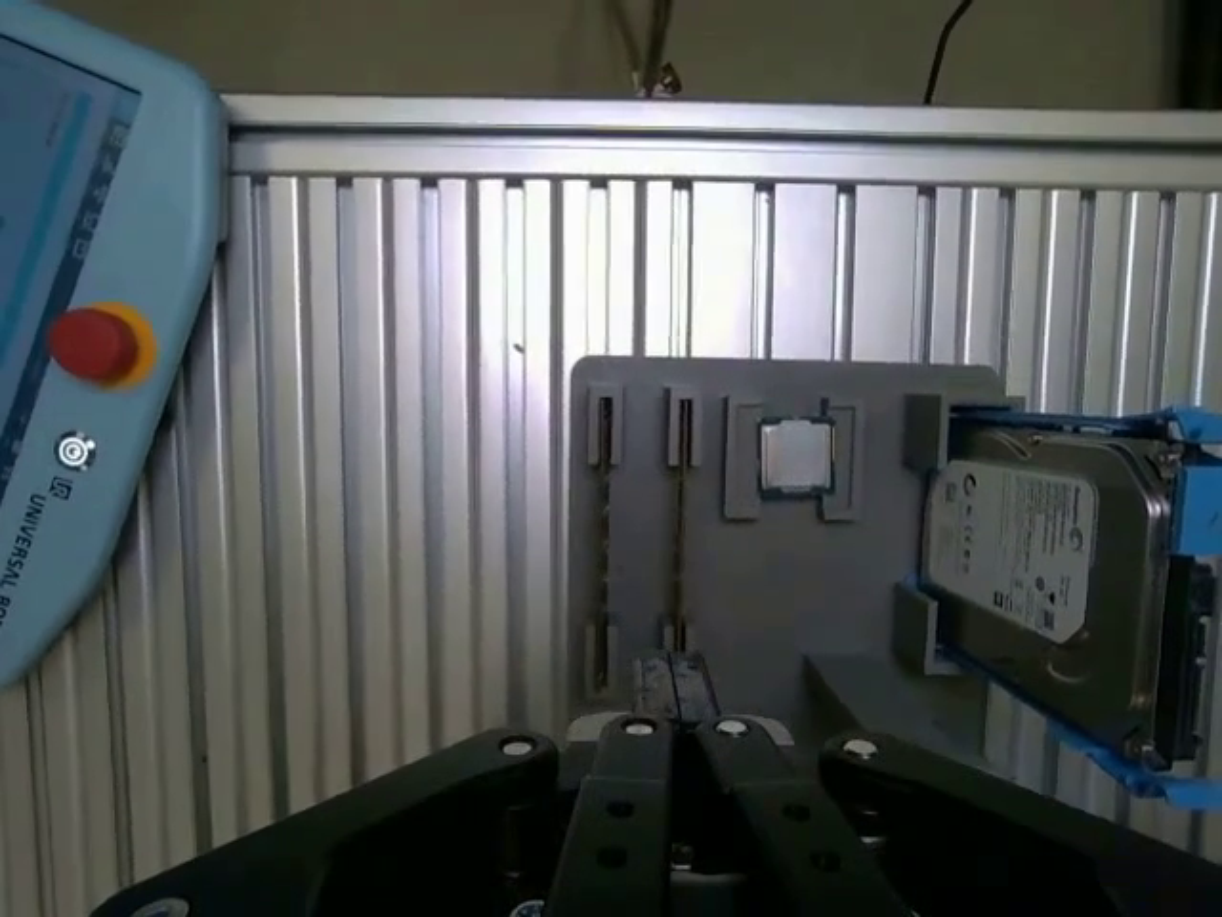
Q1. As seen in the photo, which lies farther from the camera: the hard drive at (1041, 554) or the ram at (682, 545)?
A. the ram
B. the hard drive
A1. A

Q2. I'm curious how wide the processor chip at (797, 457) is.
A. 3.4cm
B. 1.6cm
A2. A

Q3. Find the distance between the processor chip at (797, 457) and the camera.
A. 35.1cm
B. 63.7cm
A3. A

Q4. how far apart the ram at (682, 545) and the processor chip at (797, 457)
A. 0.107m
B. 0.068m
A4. B

